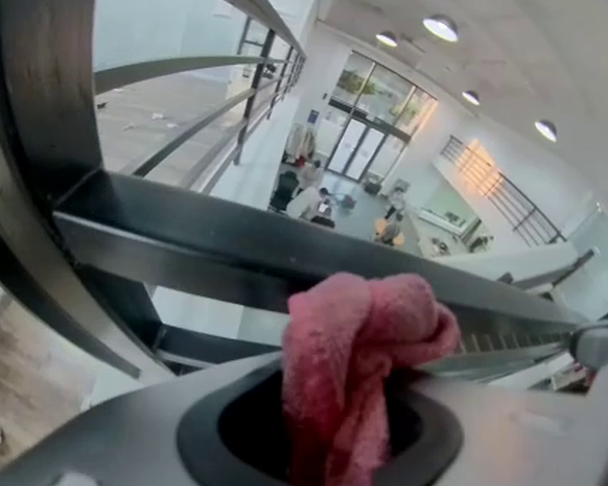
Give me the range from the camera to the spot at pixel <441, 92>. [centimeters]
566.3 cm

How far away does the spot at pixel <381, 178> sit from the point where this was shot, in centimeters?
857.9 cm

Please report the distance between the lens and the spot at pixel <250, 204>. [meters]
1.130 m

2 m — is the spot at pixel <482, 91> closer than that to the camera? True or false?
False

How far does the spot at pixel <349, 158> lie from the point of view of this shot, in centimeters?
800.7 cm

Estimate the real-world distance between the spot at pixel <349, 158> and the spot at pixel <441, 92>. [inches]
164.7 in

